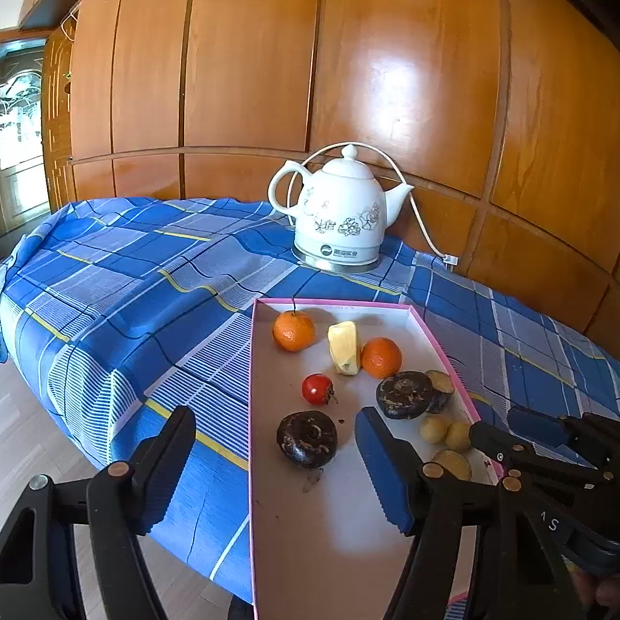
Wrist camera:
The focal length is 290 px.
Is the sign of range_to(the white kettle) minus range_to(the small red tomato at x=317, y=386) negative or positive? positive
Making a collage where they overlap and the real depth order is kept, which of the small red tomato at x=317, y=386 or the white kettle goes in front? the small red tomato
